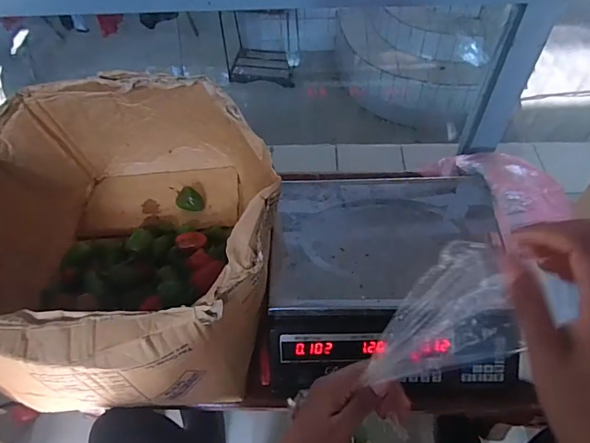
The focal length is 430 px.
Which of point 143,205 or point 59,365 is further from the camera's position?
point 143,205

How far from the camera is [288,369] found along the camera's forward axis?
0.605 meters

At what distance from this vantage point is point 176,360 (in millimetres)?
482

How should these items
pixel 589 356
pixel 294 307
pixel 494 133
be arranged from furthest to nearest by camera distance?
pixel 494 133 > pixel 294 307 > pixel 589 356

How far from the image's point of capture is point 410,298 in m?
0.361

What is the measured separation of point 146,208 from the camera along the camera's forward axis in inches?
31.85

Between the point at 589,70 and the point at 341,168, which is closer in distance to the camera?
the point at 341,168

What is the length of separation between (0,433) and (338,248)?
0.893 meters

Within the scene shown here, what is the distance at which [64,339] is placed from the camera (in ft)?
1.473

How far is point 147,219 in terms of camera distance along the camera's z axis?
2.623 feet

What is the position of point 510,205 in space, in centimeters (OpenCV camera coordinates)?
(37.5, -2.8, 75.1)

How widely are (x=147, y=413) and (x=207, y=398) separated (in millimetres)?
181

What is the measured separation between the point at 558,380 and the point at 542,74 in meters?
1.694

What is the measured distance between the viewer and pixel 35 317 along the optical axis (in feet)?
1.549

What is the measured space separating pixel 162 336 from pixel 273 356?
194 mm

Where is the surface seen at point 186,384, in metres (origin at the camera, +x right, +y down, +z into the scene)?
(-0.131, 0.196, 0.519)

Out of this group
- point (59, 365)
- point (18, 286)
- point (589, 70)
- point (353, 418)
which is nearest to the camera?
point (353, 418)

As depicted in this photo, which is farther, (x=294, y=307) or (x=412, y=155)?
(x=412, y=155)

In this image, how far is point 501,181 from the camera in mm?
752

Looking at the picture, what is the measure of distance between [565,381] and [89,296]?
615 millimetres

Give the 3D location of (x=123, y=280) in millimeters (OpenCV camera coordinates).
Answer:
(-275, 95, 690)

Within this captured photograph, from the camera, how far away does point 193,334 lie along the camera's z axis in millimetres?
476

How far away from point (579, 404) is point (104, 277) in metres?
0.637
